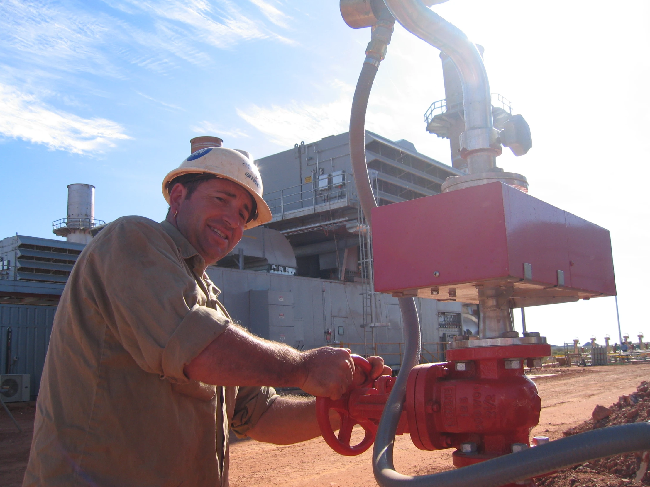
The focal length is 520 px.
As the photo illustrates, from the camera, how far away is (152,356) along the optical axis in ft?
5.08

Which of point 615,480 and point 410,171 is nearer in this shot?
point 615,480

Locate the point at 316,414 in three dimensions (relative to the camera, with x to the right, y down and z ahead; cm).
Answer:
(-4, 71, 218)

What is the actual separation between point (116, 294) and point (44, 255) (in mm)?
13144

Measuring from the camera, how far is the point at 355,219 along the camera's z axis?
719 inches

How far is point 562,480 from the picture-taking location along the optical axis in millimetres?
3961

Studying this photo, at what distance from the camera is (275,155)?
22031 millimetres

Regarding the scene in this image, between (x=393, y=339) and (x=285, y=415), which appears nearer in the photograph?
(x=285, y=415)

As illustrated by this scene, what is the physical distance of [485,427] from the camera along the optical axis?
1.54m

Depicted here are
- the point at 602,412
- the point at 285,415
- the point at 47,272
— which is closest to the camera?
the point at 285,415

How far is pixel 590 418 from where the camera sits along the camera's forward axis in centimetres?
744

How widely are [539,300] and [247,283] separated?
12.9 meters

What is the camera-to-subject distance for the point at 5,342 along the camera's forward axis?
460 inches

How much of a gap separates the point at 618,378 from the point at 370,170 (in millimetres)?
10192

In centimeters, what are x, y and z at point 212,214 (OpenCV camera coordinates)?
(-51, -13, 235)

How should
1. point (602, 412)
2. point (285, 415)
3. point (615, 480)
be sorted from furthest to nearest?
point (602, 412) > point (615, 480) > point (285, 415)

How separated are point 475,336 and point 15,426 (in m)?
9.34

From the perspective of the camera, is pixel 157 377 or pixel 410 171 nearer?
pixel 157 377

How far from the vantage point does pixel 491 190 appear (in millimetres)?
1531

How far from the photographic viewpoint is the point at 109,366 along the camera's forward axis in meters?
1.75

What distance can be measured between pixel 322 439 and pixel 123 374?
6332 millimetres

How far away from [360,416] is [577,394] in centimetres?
1143

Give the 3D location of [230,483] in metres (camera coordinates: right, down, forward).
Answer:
(-0.91, 2.30, 5.00)
